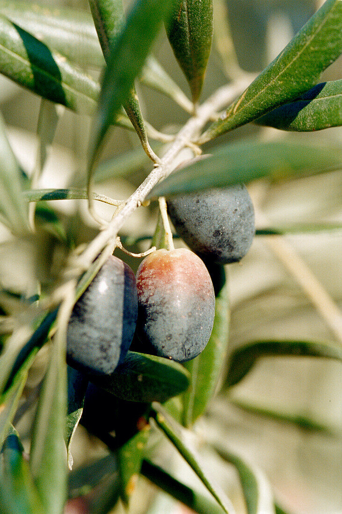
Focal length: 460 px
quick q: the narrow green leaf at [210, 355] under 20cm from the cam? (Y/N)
Y

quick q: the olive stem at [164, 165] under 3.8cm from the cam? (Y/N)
N

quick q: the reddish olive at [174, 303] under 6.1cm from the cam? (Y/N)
N

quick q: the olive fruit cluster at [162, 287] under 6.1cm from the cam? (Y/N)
N

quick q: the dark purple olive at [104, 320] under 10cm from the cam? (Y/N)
Y

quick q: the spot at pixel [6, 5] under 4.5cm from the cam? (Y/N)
N

